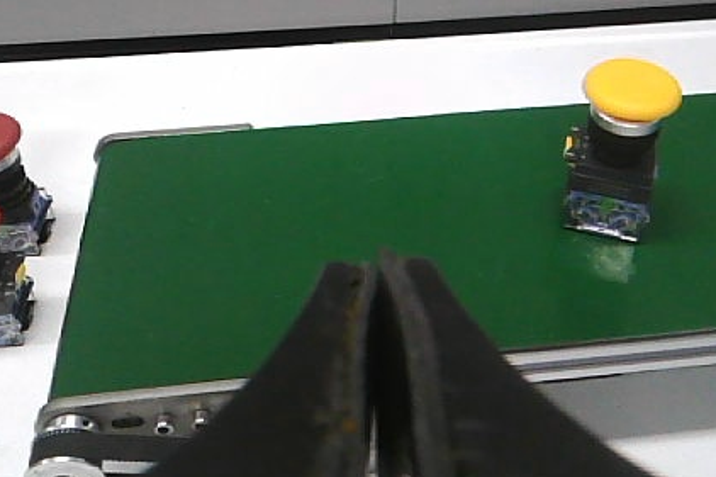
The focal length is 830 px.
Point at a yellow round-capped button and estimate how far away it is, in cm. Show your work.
Position in the image: (625, 89)
Edges: (584, 89), (681, 89)
Size in the image = 681 − 584 = 97 px
Actual size ≈ 3.8 cm
Distance from the camera = focal length × actual size / size in the image = 830 × 3.8 / 97 = 32.5 cm
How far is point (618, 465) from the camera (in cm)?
6.8
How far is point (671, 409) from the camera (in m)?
0.374
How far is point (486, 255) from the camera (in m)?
0.363
